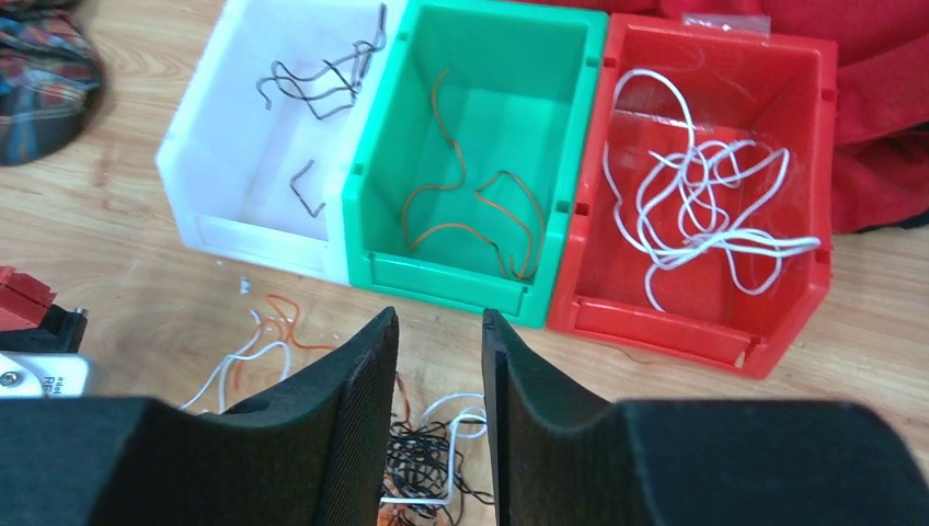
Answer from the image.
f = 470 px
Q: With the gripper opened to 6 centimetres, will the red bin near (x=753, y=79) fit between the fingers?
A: no
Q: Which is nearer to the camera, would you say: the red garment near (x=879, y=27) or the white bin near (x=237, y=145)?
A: The red garment.
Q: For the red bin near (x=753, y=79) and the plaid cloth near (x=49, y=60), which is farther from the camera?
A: It would be the plaid cloth.
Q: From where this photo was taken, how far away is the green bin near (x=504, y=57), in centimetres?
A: 31.1 centimetres, roughly.
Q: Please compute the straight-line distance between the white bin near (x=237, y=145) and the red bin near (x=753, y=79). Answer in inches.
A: Best guess: 13.1 inches.
